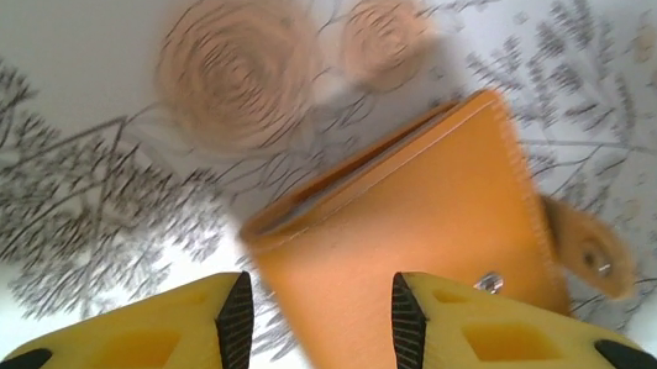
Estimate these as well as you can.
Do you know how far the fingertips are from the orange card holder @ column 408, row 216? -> About 3.6 centimeters from the orange card holder @ column 408, row 216.
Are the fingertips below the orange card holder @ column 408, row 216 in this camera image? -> Yes.
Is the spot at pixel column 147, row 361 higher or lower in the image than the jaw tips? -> In the image, the spot at pixel column 147, row 361 appears lower than the jaw tips.
